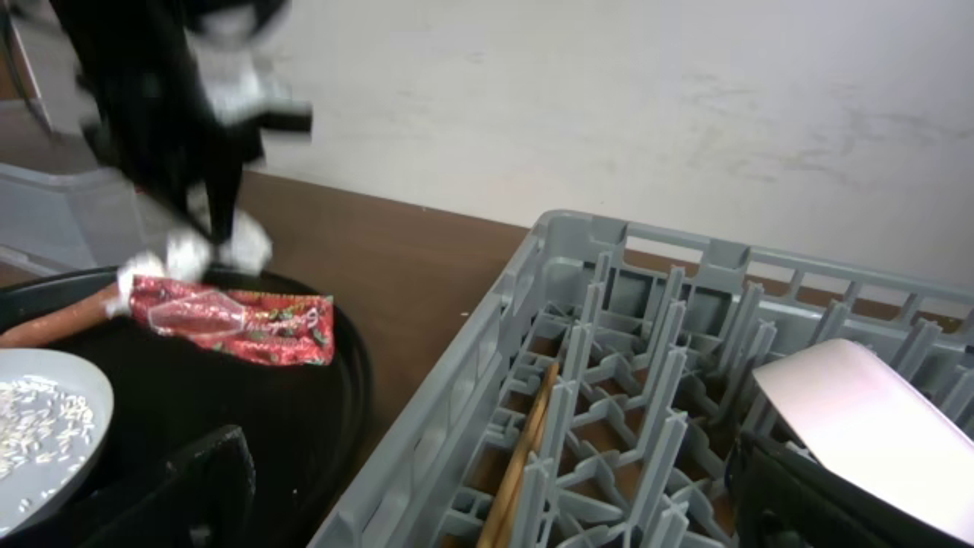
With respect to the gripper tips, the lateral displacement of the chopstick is 0.4 inches to the right.
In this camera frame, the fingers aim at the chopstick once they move down.
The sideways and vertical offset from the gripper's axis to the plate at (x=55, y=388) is 11.1 inches to the left and 5.2 inches down.
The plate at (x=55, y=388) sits 14.2 inches from the gripper's fingertips.
